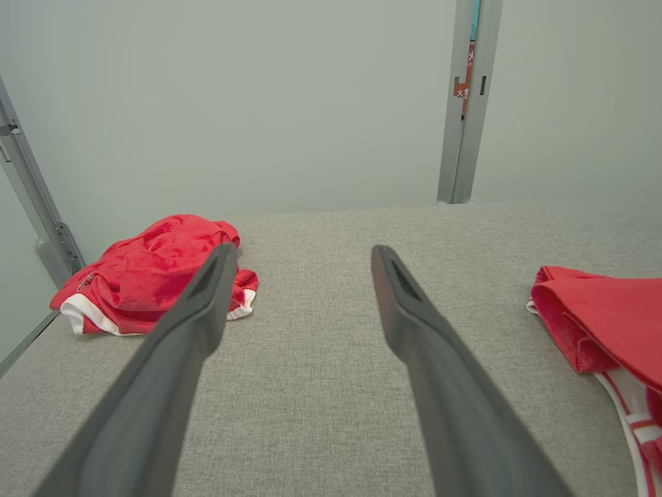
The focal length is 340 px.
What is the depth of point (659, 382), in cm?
16.6
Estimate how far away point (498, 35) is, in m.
0.603
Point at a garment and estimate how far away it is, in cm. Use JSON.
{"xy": [115, 297], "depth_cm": 29.2}
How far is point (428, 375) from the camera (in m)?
0.072
